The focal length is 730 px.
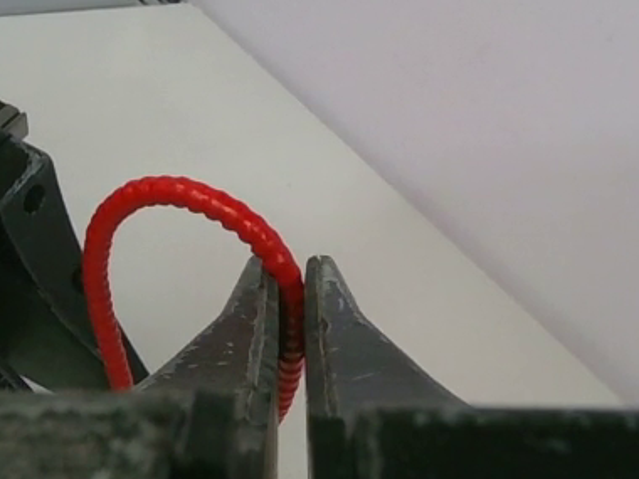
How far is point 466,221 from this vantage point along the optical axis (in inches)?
30.21

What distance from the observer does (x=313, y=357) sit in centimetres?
9.4

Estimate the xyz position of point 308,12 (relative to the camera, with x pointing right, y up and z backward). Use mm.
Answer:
(-12, 257, -803)

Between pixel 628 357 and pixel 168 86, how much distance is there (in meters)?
0.530

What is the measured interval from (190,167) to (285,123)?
0.162 metres

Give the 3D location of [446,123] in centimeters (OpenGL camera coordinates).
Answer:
(13.0, 12.0, -74.4)

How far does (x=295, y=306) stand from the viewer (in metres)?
0.114

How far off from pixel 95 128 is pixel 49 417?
0.655 meters

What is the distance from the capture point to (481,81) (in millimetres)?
708

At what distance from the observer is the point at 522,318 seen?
73.0cm

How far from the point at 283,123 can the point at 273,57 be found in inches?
4.25

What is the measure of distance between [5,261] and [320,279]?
99mm

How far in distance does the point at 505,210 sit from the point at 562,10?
0.202 meters

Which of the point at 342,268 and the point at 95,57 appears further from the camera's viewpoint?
the point at 95,57

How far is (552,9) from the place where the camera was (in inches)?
25.38

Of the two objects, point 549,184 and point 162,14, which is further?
point 162,14

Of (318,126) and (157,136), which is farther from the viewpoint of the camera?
(318,126)

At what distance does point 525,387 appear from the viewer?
2.169ft

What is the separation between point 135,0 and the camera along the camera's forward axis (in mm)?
917

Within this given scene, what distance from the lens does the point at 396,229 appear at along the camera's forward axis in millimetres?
745

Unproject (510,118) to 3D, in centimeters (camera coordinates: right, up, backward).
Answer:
(18.5, 11.8, -70.2)

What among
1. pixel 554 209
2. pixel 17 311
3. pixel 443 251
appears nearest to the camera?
pixel 17 311

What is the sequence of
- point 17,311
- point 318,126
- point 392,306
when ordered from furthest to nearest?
1. point 318,126
2. point 392,306
3. point 17,311
